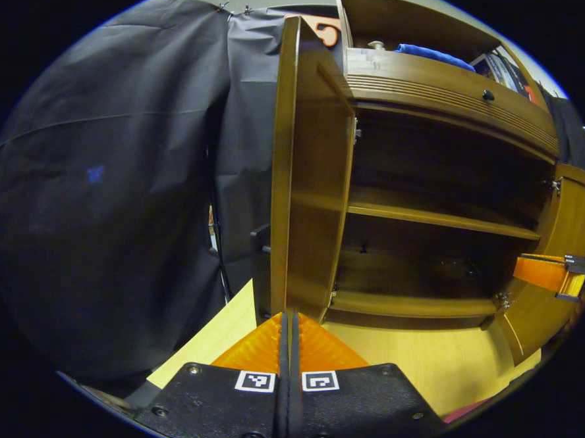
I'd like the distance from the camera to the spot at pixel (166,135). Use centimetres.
about 39.0 centimetres
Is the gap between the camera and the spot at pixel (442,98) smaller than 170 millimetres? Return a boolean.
false
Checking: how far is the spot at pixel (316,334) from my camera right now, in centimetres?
about 10.2 centimetres
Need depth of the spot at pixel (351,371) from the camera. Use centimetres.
about 5.7 centimetres
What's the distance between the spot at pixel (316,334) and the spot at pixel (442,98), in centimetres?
about 39.5 centimetres
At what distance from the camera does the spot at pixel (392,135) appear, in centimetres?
about 52.6 centimetres
